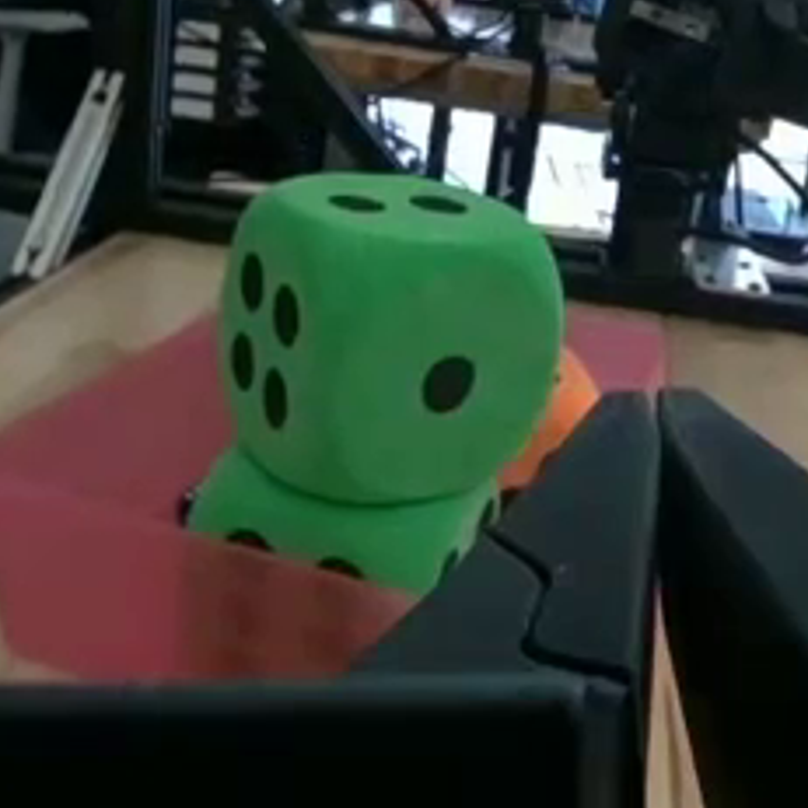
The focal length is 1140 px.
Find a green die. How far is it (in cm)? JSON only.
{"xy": [390, 313], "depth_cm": 30.0}
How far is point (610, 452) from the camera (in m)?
0.09
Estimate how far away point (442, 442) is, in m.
0.32
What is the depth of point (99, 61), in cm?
74.9
